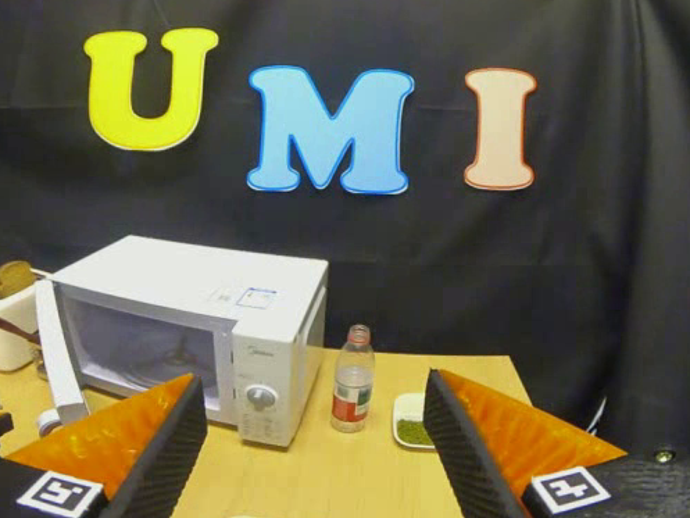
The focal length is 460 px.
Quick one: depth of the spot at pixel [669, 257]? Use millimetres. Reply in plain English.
From where the picture was taken, the spot at pixel [669, 257] is about 703 millimetres away.
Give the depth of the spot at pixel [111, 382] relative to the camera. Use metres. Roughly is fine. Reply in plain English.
The camera sees the spot at pixel [111, 382] at a depth of 0.64 metres.
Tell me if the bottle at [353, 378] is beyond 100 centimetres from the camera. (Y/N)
N.
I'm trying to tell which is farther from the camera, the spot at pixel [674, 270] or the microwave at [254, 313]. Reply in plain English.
Between the spot at pixel [674, 270] and the microwave at [254, 313], the more distant from the lens is the spot at pixel [674, 270].
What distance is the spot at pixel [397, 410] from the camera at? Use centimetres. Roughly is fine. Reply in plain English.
Measured from the camera, the spot at pixel [397, 410] is 72 centimetres away.
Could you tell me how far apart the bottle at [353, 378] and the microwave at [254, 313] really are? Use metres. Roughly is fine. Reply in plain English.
The vector from the bottle at [353, 378] to the microwave at [254, 313] has a length of 0.18 metres.
